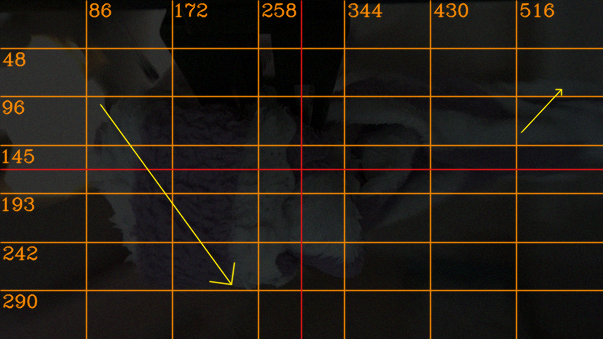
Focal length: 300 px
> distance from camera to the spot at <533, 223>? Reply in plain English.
That's 28.8 cm.
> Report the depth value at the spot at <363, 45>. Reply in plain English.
Somewhere near 34.4 cm.
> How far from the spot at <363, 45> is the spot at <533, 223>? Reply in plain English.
approx 25.2 cm
